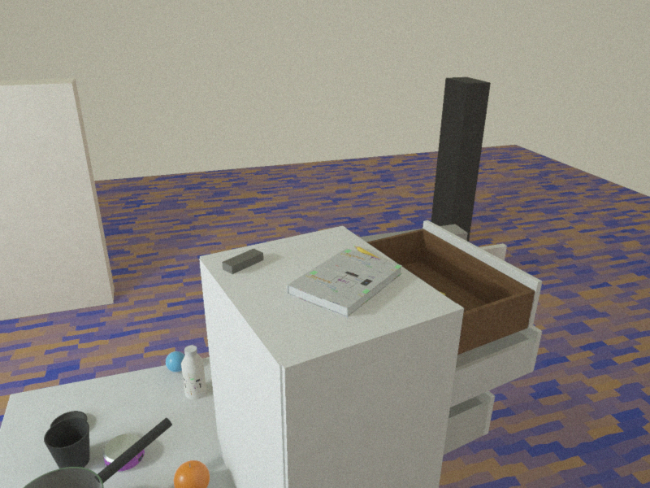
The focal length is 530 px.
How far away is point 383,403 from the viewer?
840 mm

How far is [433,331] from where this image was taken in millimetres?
834

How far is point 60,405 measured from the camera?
1.346 meters

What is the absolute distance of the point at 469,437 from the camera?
1060mm

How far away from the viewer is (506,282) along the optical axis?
1.026m

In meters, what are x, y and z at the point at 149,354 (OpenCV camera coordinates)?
(-0.885, 0.557, 2.665)

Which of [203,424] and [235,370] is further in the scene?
[203,424]

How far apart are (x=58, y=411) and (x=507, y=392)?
6.197ft

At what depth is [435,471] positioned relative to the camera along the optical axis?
3.259 ft

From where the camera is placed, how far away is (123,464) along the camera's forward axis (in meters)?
1.062

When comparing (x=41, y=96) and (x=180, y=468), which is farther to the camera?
(x=41, y=96)

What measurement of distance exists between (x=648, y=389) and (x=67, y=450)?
246.6cm

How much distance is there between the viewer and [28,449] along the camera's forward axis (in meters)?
1.215

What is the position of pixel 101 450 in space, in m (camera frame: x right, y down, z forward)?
(-0.514, 0.475, 1.215)

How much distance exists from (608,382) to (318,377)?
226.2 cm

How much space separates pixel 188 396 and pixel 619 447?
1780 millimetres

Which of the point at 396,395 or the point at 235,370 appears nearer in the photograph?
the point at 396,395
